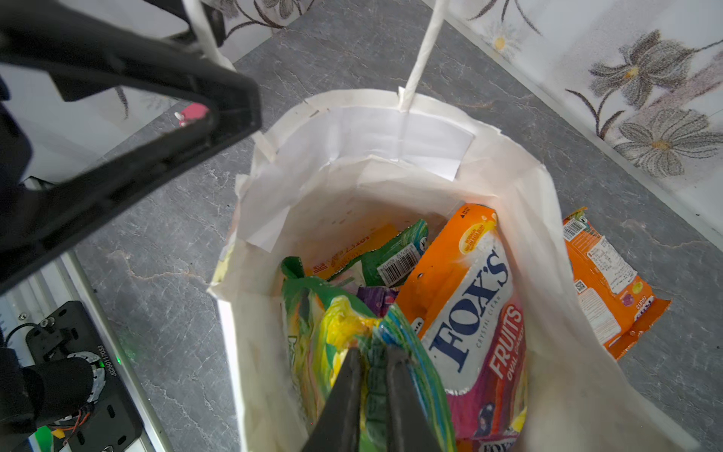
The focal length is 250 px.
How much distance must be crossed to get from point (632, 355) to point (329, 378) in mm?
428

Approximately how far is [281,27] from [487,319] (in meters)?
0.61

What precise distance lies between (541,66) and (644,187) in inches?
9.34

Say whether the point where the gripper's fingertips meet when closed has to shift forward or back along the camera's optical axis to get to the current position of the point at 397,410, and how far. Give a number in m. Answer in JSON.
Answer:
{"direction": "back", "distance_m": 0.027}

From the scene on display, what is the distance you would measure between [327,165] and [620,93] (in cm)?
46.7

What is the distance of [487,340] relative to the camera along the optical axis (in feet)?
0.49

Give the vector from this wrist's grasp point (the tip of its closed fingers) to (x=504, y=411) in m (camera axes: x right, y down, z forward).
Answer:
(0.075, 0.051, 0.047)

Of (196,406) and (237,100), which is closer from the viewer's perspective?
(237,100)

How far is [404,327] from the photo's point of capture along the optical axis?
10.7cm

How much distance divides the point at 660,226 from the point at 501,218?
38.2 cm

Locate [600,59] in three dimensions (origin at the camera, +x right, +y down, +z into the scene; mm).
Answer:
(331, -213, 369)

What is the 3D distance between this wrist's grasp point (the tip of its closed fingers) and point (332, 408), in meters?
0.03

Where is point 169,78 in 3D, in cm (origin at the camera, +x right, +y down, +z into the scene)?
(-5.1, -3.3, 6.5)

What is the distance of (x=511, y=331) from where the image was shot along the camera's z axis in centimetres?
16.1

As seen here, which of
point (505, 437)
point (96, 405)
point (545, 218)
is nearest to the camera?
point (545, 218)

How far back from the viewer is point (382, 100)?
0.13m

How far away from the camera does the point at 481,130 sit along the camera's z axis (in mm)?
123

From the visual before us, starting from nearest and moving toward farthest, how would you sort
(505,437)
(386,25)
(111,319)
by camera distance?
(505,437) < (111,319) < (386,25)

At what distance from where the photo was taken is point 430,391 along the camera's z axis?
98 millimetres

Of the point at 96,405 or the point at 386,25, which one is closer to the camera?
the point at 96,405

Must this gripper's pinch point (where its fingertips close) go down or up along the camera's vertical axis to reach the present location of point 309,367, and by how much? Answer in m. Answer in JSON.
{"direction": "down", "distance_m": 0.018}

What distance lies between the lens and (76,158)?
1.370 feet

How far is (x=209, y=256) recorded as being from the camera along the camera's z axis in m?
0.37

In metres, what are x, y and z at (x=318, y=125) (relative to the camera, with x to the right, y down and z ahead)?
(-0.028, -0.046, 0.137)

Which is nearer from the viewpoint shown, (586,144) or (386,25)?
(586,144)

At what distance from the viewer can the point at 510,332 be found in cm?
15.9

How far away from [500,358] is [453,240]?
0.07m
